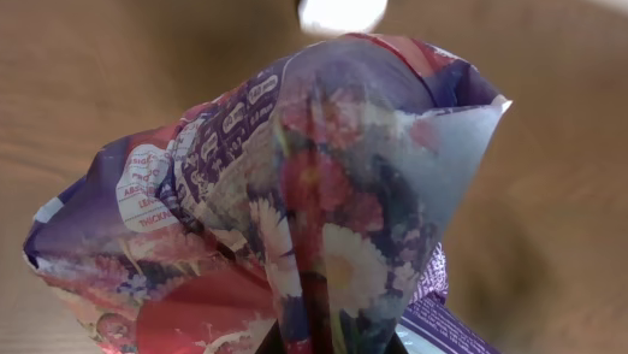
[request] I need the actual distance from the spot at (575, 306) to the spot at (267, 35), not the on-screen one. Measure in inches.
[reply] Approx. 22.2 inches.
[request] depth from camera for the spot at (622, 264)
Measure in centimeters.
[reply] Approx. 59.4 centimeters.
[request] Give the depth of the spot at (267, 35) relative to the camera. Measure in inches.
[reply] Approx. 16.4 inches.
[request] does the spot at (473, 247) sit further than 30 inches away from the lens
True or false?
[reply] False.
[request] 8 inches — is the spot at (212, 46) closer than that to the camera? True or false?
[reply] False.
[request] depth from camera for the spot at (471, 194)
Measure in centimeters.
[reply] Approx. 49.7 centimeters.
